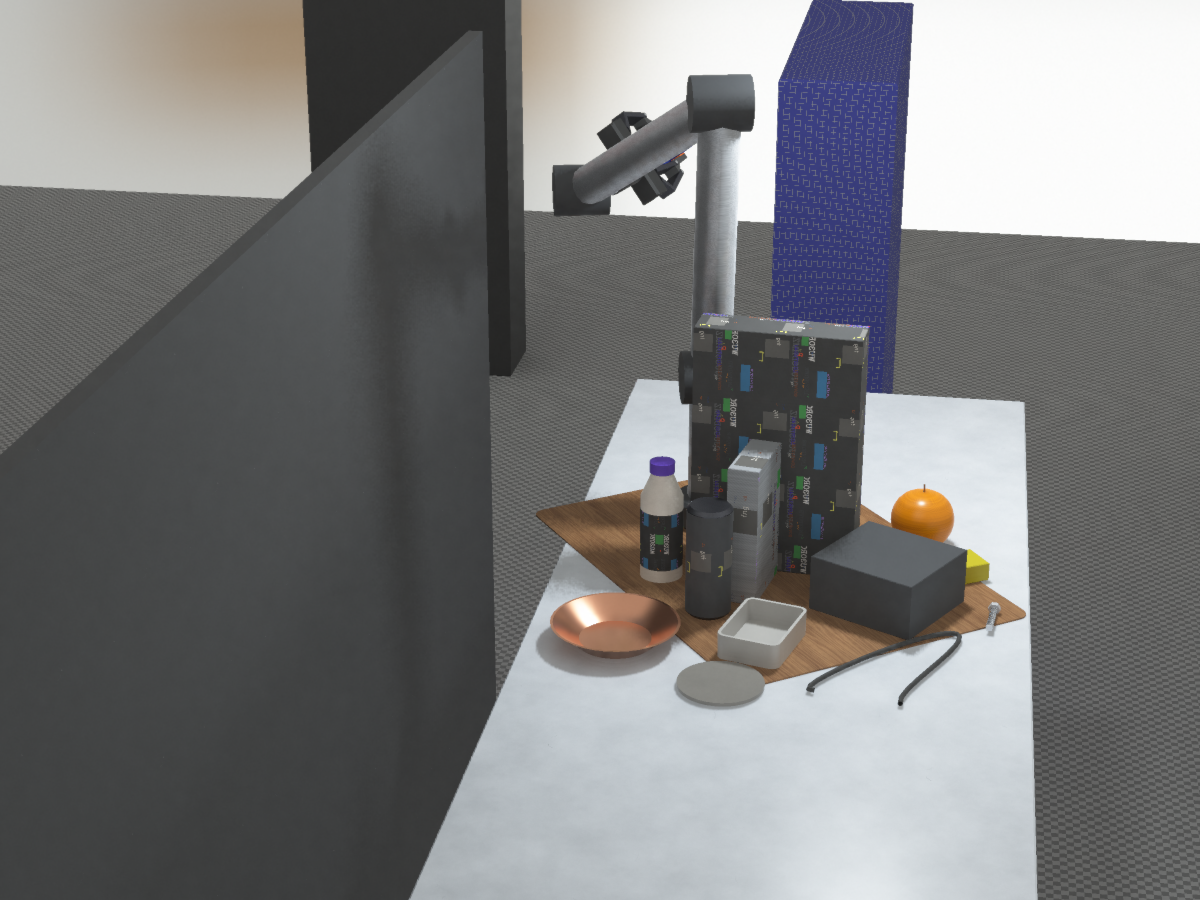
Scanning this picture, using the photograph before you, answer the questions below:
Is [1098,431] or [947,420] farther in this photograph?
[1098,431]

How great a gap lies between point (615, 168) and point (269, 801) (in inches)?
35.08

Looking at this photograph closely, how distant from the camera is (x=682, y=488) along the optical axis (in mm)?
2748

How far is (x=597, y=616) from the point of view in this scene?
8.145 ft

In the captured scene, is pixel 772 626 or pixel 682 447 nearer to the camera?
pixel 772 626

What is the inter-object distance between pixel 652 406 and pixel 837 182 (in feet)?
1.893

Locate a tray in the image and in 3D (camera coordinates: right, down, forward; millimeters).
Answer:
(761,633), at (181, 206, 2450)

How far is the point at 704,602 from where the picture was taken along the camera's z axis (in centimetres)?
247.4

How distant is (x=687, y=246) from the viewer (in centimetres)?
680.2

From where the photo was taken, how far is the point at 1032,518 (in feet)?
16.067

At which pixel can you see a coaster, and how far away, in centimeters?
(720, 683), 234.0 centimeters

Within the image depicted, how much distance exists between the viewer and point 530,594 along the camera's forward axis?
14.902ft

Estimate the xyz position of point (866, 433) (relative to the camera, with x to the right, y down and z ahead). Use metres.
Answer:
(0.369, -0.023, 3.017)

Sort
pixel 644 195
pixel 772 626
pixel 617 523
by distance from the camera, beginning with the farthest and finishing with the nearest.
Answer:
pixel 644 195
pixel 617 523
pixel 772 626

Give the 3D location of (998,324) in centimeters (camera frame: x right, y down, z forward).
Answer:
(111.8, -35.2, 611.9)

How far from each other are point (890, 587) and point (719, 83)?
0.601 m

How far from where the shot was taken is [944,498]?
2.646 meters

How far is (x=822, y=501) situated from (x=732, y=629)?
0.713 feet

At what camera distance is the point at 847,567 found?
8.077 ft
